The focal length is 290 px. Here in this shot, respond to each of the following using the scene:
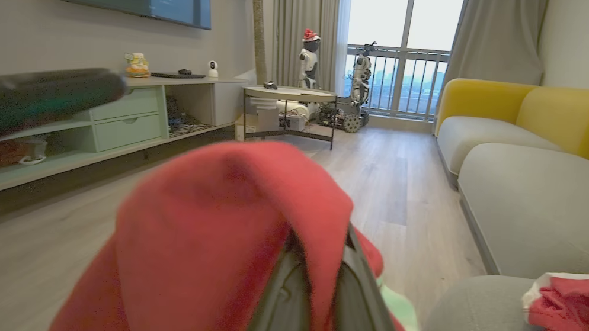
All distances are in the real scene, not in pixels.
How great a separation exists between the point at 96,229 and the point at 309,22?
3.422 meters

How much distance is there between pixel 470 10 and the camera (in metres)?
3.066

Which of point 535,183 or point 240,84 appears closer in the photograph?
point 535,183

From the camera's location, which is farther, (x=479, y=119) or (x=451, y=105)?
(x=451, y=105)

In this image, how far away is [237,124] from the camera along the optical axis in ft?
8.220

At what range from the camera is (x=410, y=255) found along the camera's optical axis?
1113 millimetres

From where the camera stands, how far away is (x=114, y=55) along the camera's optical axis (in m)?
1.894

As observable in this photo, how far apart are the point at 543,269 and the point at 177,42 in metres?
2.553

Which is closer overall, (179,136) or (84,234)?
(84,234)

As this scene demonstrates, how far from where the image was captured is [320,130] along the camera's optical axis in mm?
3321

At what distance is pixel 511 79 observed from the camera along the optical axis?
2.907m

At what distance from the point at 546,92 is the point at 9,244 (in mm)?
3120

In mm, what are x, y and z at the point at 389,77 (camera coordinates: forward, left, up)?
(3829, -1272, 1175)

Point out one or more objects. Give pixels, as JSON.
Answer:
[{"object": "fabric", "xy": [208, 231]}]

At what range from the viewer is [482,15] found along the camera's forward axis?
3030 mm

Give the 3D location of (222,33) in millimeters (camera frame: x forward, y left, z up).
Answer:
(2851, 680, 1259)

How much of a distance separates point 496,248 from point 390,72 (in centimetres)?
332.5

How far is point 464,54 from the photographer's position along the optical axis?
3190 millimetres
